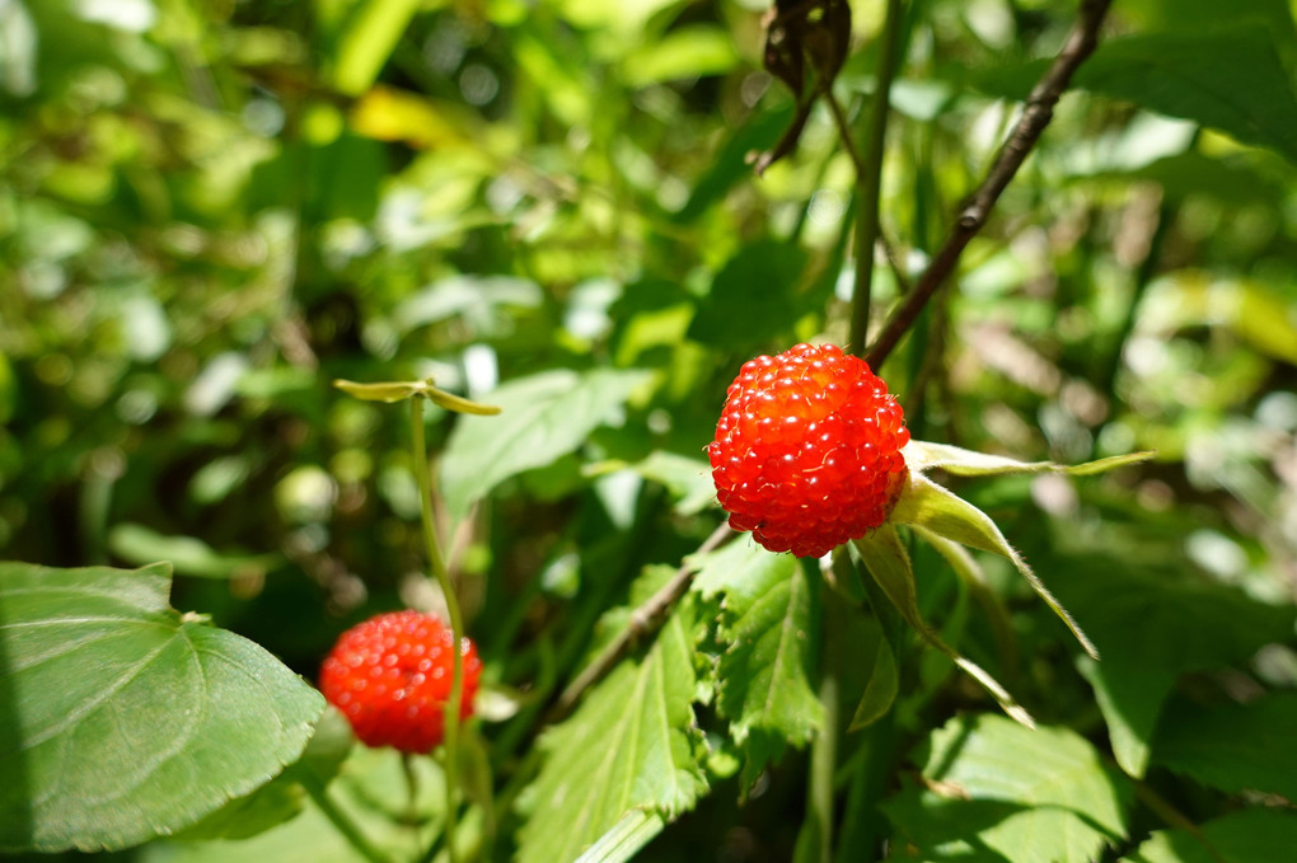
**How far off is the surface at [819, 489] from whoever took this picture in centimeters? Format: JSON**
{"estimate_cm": 8.5}

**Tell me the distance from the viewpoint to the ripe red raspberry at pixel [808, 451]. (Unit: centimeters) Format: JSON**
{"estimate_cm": 8.6}

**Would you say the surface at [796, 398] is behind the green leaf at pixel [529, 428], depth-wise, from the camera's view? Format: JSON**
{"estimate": false}

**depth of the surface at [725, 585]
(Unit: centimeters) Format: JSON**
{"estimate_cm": 9.8}

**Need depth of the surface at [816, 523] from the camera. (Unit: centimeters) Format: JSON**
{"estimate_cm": 8.6}

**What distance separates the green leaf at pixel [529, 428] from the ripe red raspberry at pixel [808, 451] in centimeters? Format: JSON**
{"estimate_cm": 4.3}

